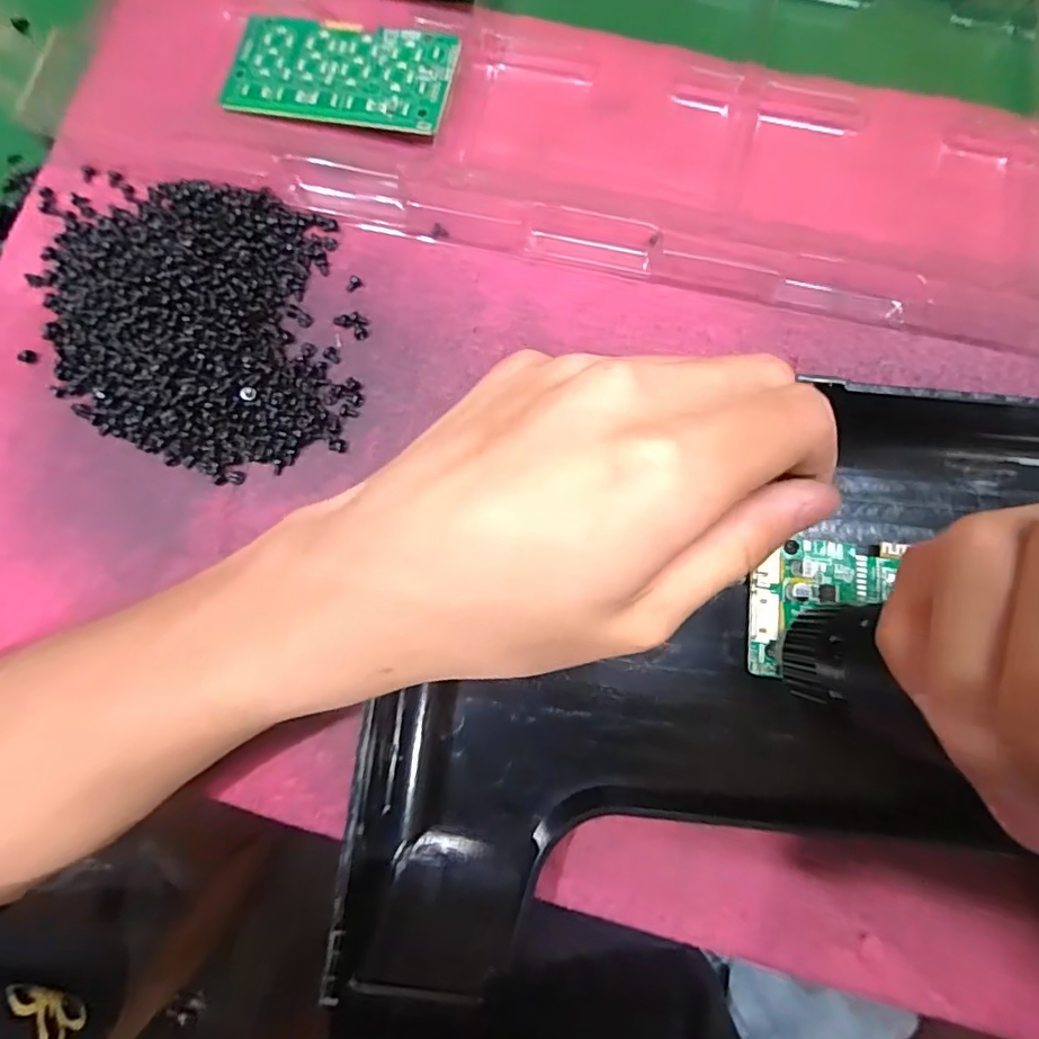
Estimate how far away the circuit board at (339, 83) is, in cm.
26.5
